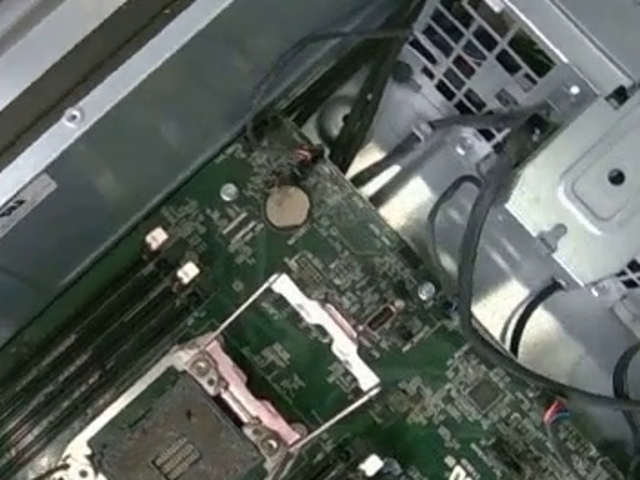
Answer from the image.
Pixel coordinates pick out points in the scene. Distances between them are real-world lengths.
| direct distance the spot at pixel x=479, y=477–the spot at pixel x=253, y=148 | 7.1 in |
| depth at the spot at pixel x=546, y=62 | 11.3 in |
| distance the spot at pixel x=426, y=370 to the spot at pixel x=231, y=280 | 3.8 in |
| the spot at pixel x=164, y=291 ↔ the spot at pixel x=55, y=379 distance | 2.5 in |
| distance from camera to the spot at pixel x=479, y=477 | 12.8 in |
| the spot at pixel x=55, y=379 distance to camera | 12.1 in |
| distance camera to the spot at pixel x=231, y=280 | 12.9 in |
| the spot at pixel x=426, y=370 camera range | 13.1 in |
